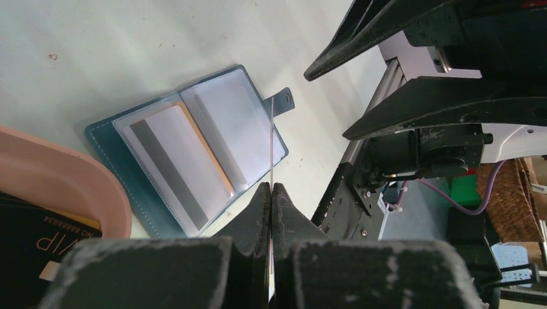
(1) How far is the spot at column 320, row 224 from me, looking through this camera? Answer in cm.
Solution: Roughly 32.1cm.
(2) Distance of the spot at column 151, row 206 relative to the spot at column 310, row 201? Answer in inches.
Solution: Roughly 7.2in.
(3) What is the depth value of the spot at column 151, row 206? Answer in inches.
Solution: Roughly 7.3in.
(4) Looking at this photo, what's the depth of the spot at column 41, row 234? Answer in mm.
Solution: Roughly 141mm.
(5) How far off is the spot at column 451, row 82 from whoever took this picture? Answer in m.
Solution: Roughly 0.180m.
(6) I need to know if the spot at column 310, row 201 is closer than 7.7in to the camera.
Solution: Nope.
